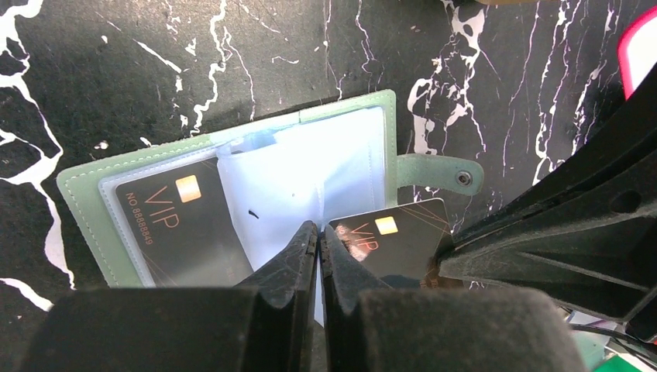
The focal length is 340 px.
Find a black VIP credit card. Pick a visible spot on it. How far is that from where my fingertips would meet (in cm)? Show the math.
Where the fingertips would meet: pixel (317, 229), depth ≈ 14.9 cm
Black VIP credit card: pixel (172, 201), depth ≈ 14.3 cm
Ahead = object depth − fingertip depth = 14.3 − 14.9 = -0.6 cm
Right of the fingertips ≈ -6.2 cm
Down from the fingertips ≈ -1.2 cm
Straight-line distance = √(ahead² + right² + down²) = √((-0.6)² + (-6.2)² + (-1.2)²) = 6.3 cm
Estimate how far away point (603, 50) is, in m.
0.274
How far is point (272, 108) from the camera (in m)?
0.158
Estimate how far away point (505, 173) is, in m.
0.269
